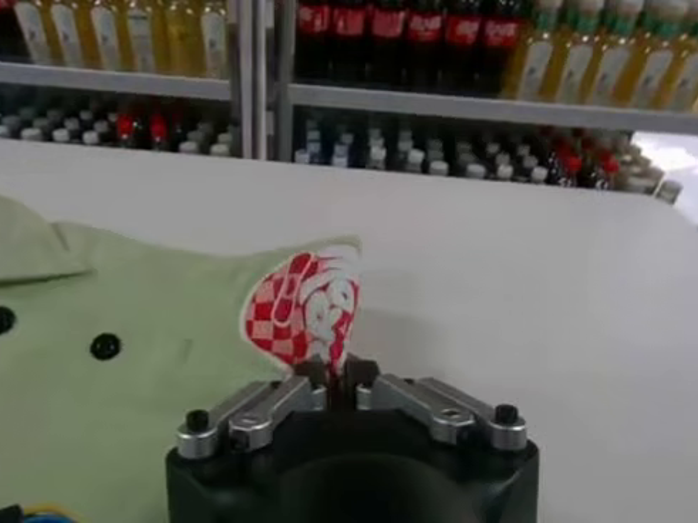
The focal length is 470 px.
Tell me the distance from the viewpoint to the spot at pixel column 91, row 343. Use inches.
10.3 in

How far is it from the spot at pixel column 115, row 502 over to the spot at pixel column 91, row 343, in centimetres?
10.0 cm

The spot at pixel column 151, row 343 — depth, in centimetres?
26.7 cm

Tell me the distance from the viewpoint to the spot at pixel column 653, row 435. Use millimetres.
256 mm

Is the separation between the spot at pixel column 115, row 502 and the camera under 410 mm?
yes

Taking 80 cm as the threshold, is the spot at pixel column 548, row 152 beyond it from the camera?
yes

